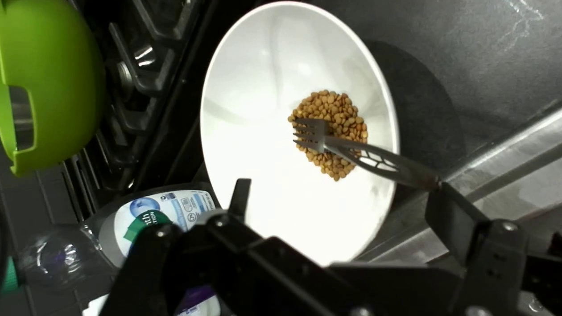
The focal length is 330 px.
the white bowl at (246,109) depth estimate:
277 mm.
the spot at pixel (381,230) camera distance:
257 mm.
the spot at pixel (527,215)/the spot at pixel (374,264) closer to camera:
The spot at pixel (374,264).
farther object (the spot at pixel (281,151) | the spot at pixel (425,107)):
The spot at pixel (281,151).
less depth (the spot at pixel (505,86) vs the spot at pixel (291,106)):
The spot at pixel (505,86).
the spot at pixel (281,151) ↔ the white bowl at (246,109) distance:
47 mm.
